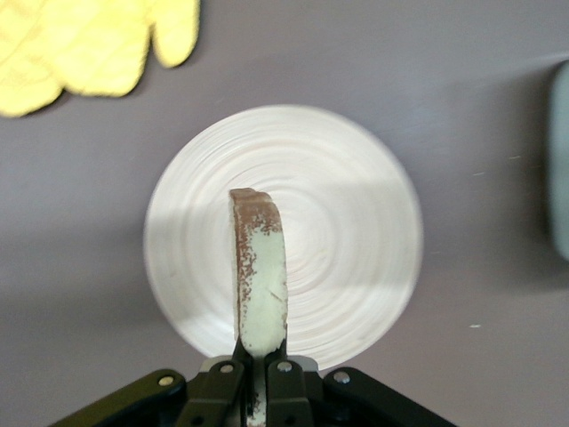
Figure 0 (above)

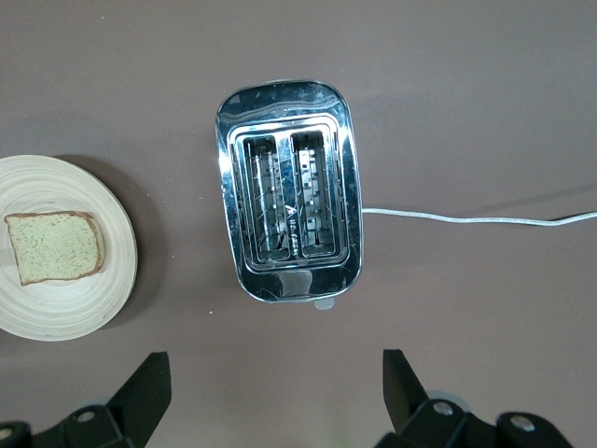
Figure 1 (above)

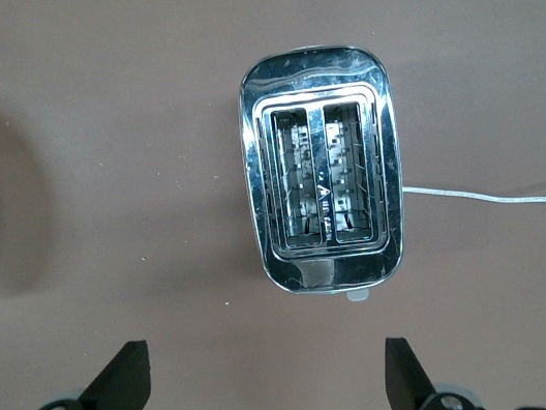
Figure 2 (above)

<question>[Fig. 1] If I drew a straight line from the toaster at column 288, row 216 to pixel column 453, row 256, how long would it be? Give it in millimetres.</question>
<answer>around 329 mm</answer>
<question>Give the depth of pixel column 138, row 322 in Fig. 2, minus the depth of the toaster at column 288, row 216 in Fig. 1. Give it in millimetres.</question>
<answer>236 mm</answer>
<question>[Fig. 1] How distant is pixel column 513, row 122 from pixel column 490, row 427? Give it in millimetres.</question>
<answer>around 572 mm</answer>
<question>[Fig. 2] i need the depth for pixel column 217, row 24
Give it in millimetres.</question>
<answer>around 556 mm</answer>
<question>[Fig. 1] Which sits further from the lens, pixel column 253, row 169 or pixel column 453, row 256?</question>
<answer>pixel column 453, row 256</answer>
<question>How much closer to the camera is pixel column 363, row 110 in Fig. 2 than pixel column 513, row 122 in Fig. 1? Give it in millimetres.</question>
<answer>169 mm</answer>
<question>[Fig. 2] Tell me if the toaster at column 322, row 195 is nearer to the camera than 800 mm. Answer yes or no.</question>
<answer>yes</answer>
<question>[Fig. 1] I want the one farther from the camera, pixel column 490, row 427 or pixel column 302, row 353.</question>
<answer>pixel column 302, row 353</answer>
